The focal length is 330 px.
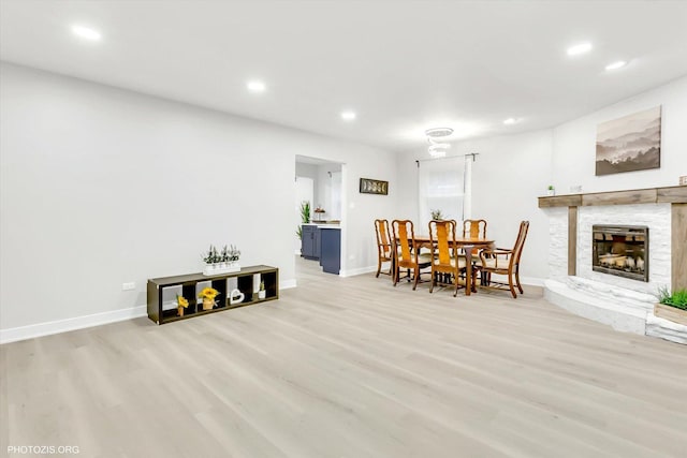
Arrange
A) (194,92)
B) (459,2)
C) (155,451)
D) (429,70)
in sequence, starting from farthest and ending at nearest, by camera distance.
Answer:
(194,92) > (429,70) > (459,2) > (155,451)

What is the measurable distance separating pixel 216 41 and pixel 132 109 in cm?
172

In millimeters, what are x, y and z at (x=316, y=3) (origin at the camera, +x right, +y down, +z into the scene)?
(-182, -1499, 2174)

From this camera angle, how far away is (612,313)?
3393mm

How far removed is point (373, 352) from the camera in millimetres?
2758

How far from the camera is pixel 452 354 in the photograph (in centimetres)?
271

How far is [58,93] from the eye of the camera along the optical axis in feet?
10.7

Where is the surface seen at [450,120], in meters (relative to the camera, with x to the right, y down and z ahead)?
(1.60, -1.62, 4.89)

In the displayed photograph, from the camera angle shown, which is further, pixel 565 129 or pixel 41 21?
pixel 565 129

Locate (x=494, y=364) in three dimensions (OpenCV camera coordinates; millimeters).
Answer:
(1165, 1045, 2525)

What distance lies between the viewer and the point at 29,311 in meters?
3.10

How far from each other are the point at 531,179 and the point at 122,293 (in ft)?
20.1

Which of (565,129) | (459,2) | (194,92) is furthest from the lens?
(565,129)

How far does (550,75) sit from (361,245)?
4.24m

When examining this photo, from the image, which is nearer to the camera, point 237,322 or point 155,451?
point 155,451

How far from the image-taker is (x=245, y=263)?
4723mm

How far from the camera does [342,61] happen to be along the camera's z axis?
301 cm

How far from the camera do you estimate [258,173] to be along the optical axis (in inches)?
190

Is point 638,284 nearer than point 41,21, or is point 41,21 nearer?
point 41,21

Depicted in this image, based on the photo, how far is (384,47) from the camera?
2736mm

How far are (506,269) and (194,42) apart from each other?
4.51 metres

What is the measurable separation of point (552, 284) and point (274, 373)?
413cm

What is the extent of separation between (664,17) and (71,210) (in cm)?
532
